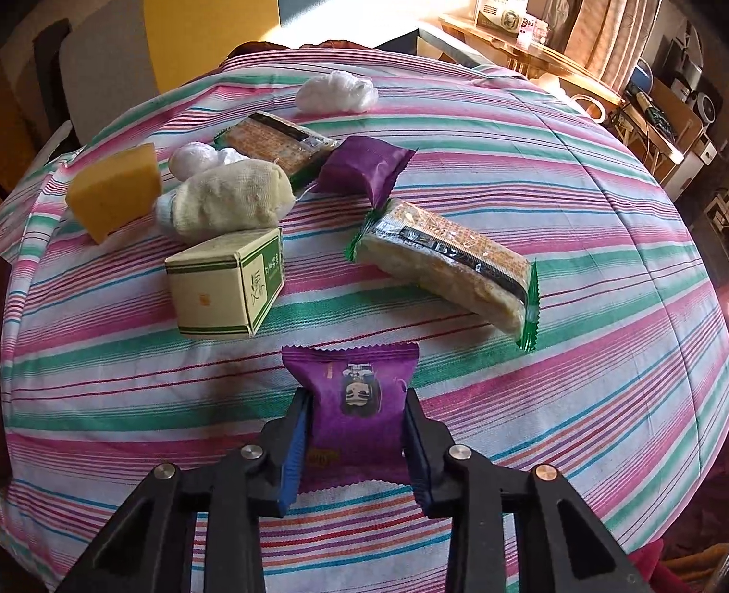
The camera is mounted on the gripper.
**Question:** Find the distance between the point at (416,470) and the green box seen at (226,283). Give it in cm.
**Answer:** approx 8.4 cm

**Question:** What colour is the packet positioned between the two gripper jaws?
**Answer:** Purple

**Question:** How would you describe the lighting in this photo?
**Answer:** The scene is lit by bright light that appears strongest towards the far side of the table.

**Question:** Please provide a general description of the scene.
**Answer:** A black two-jawed gripper reaches over a table covered with a striped cloth. Several items rest on the cloth, including wrapped packets, a small box, a yellow block and white crumpled objects. Chairs and a cluttered side table are visible in the background.

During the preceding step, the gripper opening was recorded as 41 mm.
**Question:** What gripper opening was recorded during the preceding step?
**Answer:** 41 mm

